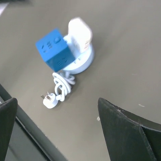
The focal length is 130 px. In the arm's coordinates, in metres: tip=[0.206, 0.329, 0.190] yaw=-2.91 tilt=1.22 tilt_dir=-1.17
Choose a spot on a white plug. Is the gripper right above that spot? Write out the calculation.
White plug: pixel (79, 30)
Where the gripper would land: (90, 112)
Error right in the image ≈ 0.006 m (measured parallel to the ground, though from here the point appears left of the landing spot)
Error up in the image ≈ 0.161 m
Image right, in the arm's axes = (cos(yaw), sin(yaw)) = (cos(-2.91), sin(-2.91)) = (-0.973, -0.230)
Image up, in the arm's axes = (-sin(yaw), cos(yaw)) = (0.230, -0.973)
Move = error right × image right + error up × image up = 0.006 × (-0.973, -0.230) + 0.161 × (0.230, -0.973) = (0.031, -0.158) m
Goal = tip + move = (0.206, 0.329) + (0.031, -0.158) = (0.237, 0.171) m
Length of the move = √(0.031² + (-0.158)²) = 0.161 m
Lined up (within 0.02 m)? 0.161 ≥ 0.02, so no
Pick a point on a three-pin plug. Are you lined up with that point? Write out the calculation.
Three-pin plug: pixel (49, 100)
Where the gripper would land: (90, 112)
Error right in the image ≈ -0.093 m
Error up in the image ≈ 0.031 m
Image right, in the arm's axes = (cos(yaw), sin(yaw)) = (cos(-2.91), sin(-2.91)) = (-0.973, -0.230)
Image up, in the arm's axes = (-sin(yaw), cos(yaw)) = (0.230, -0.973)
Move = error right × image right + error up × image up = -0.093 × (-0.973, -0.230) + 0.031 × (0.230, -0.973) = (0.098, -0.009) m
Goal = tip + move = (0.206, 0.329) + (0.098, -0.009) = (0.304, 0.320) m
Length of the move = √(0.098² + (-0.009)²) = 0.098 m
Lined up (within 0.02 m)? 0.098 ≥ 0.02, so no
